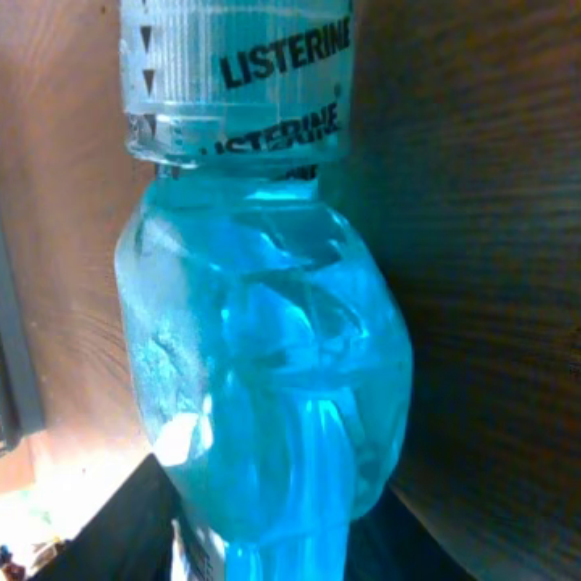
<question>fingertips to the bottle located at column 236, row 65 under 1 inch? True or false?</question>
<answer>False</answer>
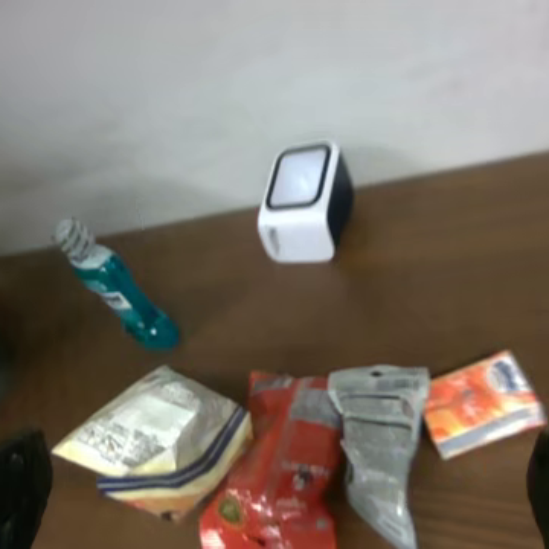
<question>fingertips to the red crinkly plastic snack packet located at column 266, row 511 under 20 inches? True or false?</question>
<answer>True</answer>
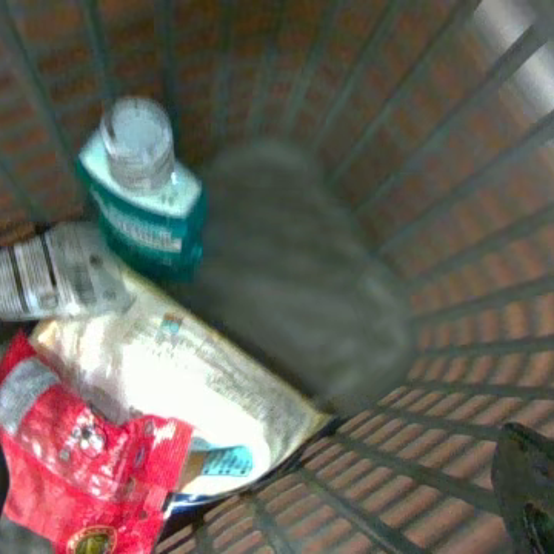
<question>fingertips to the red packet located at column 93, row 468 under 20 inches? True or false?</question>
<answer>True</answer>
